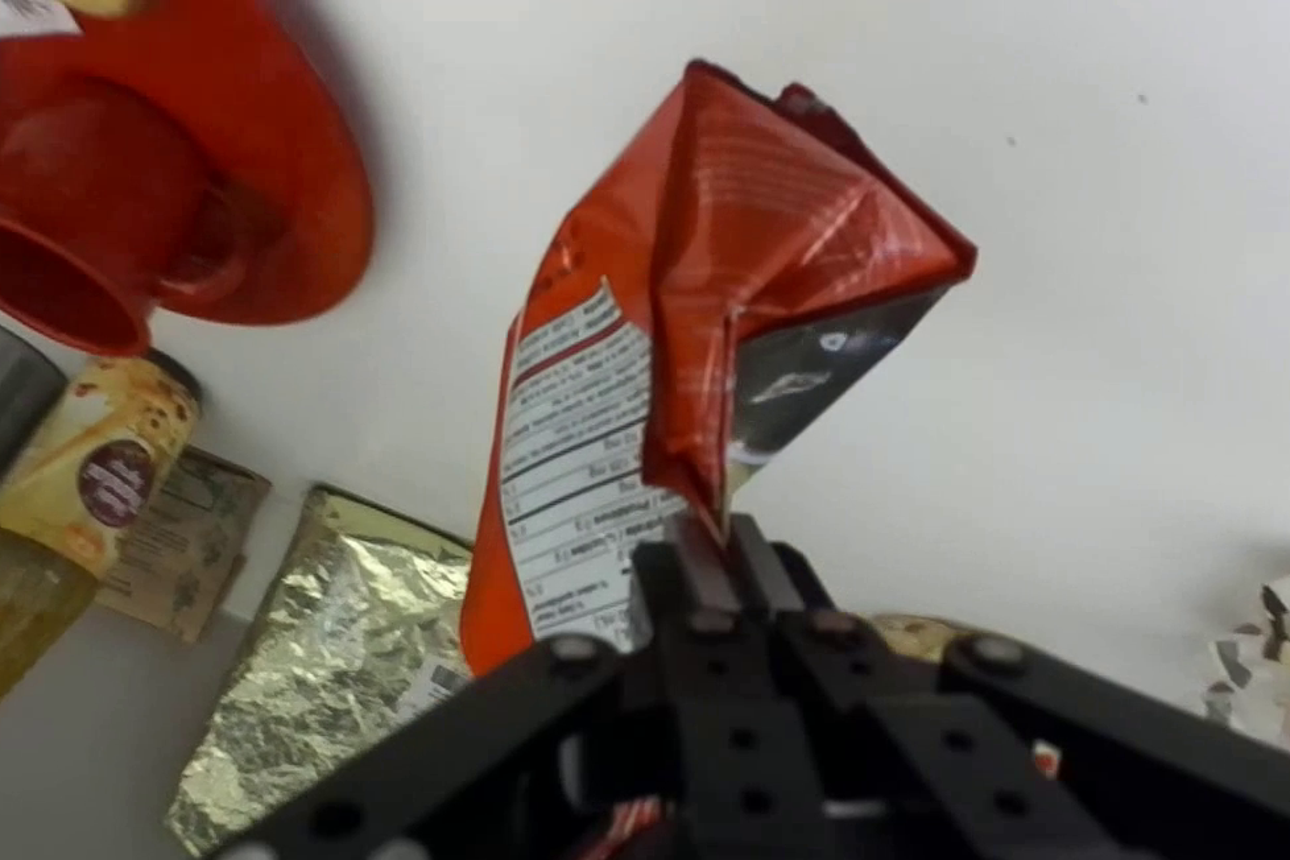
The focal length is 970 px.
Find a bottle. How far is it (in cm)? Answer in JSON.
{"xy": [86, 476], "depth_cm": 55.7}
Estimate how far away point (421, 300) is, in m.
0.453
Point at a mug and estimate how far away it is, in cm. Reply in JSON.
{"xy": [62, 245], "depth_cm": 35.3}
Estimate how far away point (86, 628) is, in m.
0.698
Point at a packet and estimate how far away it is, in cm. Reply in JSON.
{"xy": [748, 261], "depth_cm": 15.9}
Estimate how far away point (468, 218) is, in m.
0.392
